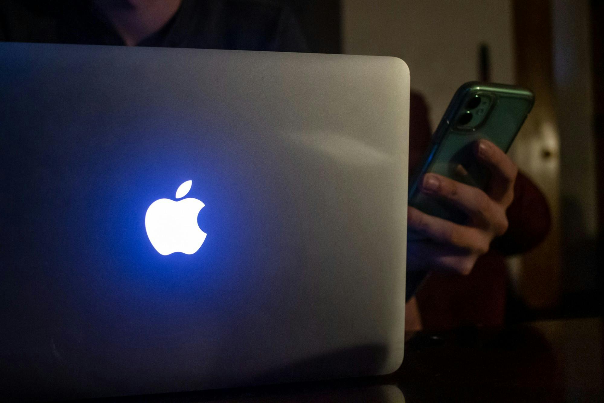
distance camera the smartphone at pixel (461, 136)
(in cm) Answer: 48.7 cm
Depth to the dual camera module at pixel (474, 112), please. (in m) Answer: 0.475 m
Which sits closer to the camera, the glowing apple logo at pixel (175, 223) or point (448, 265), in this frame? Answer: The glowing apple logo at pixel (175, 223)
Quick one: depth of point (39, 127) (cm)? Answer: 36.9 cm
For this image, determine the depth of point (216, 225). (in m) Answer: 0.383 m
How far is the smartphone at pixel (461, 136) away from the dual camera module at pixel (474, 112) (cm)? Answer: 2.3 cm
